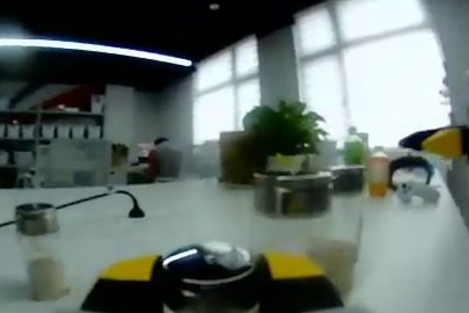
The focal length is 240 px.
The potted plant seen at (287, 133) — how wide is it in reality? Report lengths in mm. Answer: around 299mm
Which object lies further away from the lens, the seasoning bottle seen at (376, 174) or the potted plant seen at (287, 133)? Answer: the potted plant
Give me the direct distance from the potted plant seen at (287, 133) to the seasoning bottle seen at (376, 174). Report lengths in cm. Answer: around 42.8cm
